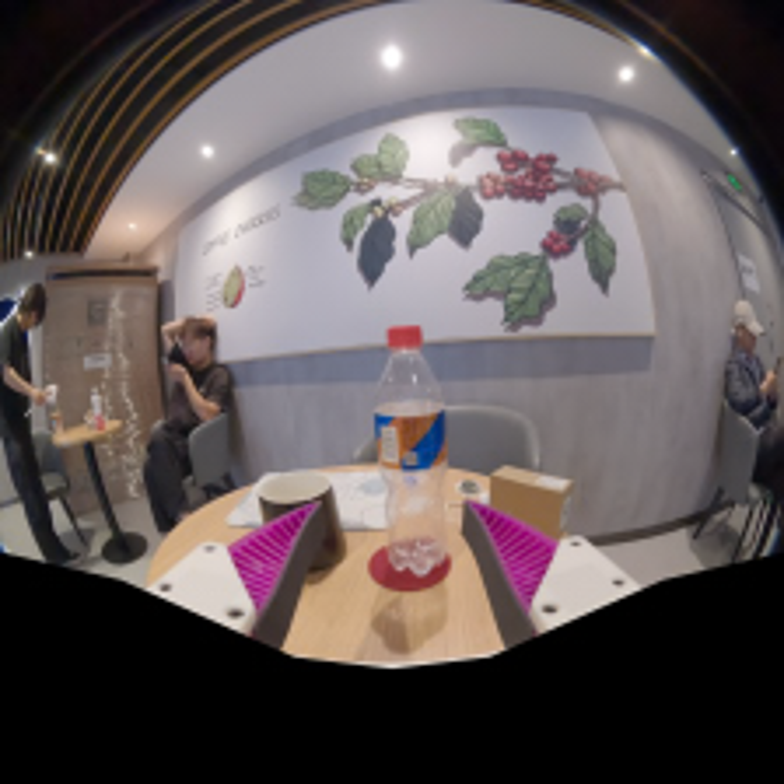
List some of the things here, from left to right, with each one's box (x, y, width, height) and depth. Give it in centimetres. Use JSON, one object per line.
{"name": "small round wooden table", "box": [147, 469, 357, 196], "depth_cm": 22.5}
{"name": "coffee plant wall picture", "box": [178, 108, 476, 249], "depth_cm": 109.7}
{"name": "gray chair", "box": [182, 413, 52, 98], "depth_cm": 146.2}
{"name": "white paper sheet", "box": [228, 472, 157, 56], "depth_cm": 47.8}
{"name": "dark mug", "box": [259, 472, 87, 98], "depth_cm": 30.3}
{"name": "gray chair", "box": [354, 406, 188, 66], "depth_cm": 110.1}
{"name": "red round coaster", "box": [368, 546, 84, 46], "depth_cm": 28.6}
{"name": "clear plastic bottle", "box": [374, 326, 74, 252], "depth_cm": 23.9}
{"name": "brown cardboard box", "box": [490, 466, 84, 73], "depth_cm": 30.6}

